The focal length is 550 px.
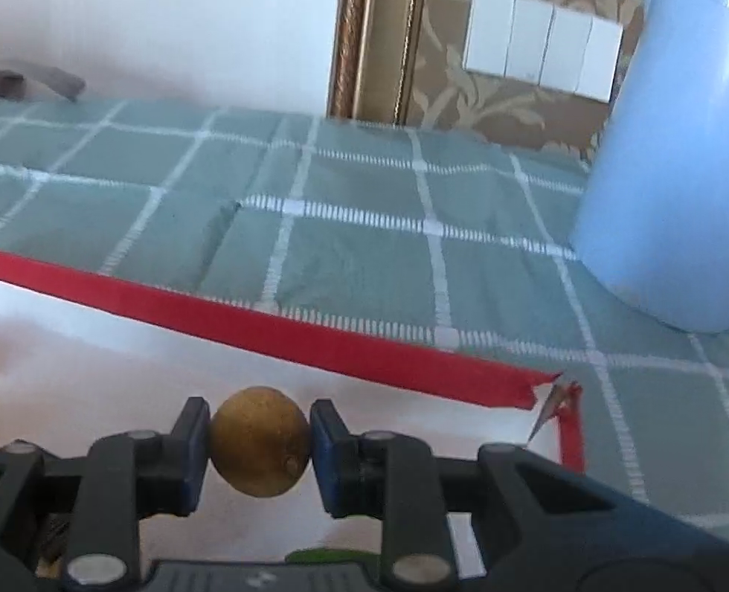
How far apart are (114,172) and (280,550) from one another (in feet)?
0.966

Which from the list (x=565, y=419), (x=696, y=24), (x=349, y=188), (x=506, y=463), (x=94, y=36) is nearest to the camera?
(x=506, y=463)

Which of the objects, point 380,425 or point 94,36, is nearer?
point 380,425

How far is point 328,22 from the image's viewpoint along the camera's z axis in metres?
0.581

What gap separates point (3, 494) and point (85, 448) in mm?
131

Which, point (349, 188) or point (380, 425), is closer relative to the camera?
point (380, 425)

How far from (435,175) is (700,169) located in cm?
21.0

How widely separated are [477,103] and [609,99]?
0.506ft

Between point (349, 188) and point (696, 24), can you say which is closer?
point (696, 24)

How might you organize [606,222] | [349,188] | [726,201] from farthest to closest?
[349,188] → [606,222] → [726,201]

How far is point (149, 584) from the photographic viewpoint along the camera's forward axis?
2.03 inches

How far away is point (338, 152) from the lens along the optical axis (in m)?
0.436

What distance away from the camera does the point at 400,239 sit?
1.121 ft

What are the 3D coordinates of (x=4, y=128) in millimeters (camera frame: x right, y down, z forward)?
(-309, -148, 392)

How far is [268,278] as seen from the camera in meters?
0.288

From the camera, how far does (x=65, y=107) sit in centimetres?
44.3

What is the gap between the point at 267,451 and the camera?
4.79 inches

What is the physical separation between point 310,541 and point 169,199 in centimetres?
24.5

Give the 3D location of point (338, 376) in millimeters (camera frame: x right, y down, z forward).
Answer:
(-10, 31, 213)

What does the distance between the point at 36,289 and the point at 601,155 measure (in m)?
0.352

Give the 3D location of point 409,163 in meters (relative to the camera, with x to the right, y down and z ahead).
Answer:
(0.038, -0.107, 0.442)

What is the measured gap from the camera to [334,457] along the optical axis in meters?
0.103

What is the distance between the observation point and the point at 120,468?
7.8cm
